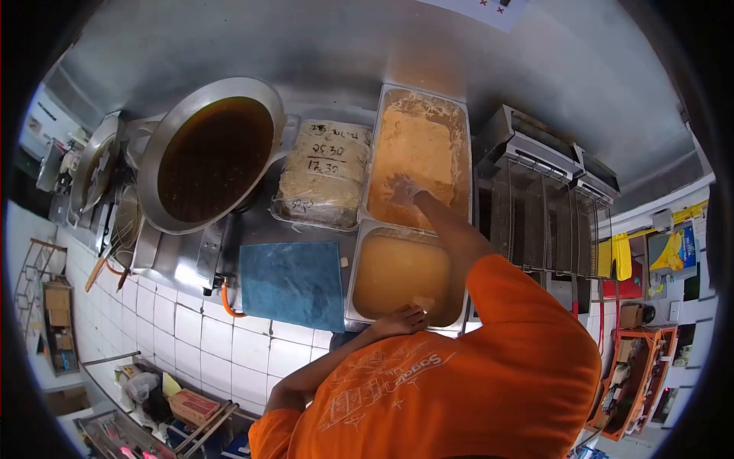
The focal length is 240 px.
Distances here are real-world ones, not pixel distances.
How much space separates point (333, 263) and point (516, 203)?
0.726m

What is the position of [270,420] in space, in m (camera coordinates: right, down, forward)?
(-0.166, 0.319, 0.282)

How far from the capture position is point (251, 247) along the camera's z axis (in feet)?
2.336

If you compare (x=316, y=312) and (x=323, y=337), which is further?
(x=323, y=337)

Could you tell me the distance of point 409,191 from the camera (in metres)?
0.655

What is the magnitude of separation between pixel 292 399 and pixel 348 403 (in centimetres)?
19.2

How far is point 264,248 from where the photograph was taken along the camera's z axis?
709mm

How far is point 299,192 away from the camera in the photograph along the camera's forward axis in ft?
2.288

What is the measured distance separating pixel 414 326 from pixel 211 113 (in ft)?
2.857

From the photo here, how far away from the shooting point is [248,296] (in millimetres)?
680

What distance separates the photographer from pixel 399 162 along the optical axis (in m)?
0.811

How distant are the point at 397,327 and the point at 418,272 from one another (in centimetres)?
22.9

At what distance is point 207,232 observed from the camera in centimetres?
64.4

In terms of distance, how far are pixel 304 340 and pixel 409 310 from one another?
1165 millimetres

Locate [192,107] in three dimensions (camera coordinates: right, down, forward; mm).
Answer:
(-596, -434, 548)

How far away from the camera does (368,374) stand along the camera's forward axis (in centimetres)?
34.2

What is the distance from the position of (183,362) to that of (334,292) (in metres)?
1.800

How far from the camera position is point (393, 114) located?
83.2 centimetres

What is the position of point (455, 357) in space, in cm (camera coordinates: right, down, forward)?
(11.7, 16.2, 26.4)

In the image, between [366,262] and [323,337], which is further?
[323,337]
